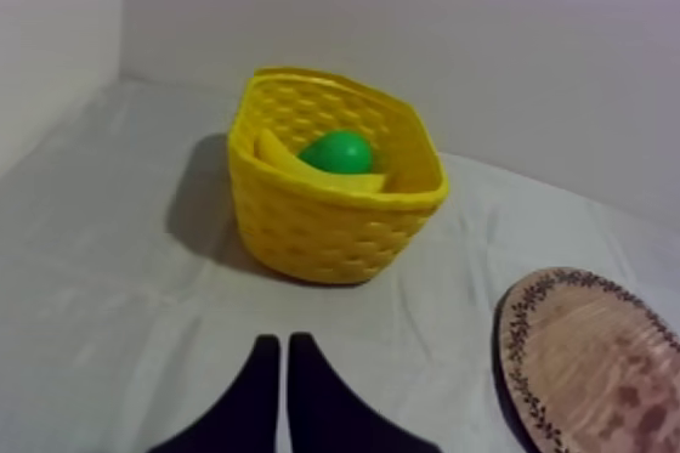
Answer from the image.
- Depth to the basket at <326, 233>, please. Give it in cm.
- Roughly 37.7 centimeters from the viewpoint.
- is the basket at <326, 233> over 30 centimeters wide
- nope
